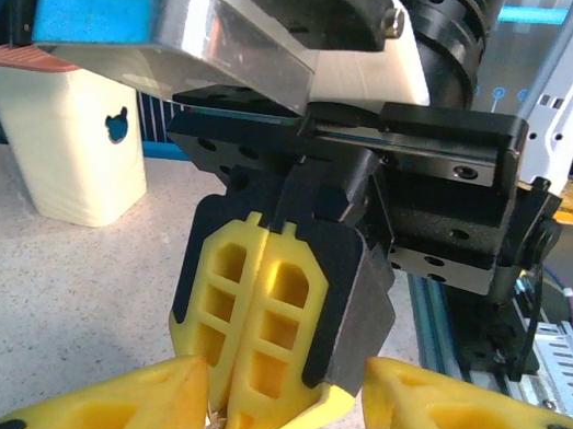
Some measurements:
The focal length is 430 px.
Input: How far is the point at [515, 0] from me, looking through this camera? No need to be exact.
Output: 52 centimetres
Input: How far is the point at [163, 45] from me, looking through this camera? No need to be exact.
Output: 6 centimetres
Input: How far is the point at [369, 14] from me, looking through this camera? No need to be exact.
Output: 7 centimetres
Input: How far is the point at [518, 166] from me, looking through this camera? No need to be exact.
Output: 10 centimetres
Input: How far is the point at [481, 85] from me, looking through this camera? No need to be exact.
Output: 63 centimetres
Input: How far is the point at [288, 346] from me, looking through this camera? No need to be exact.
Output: 11 centimetres
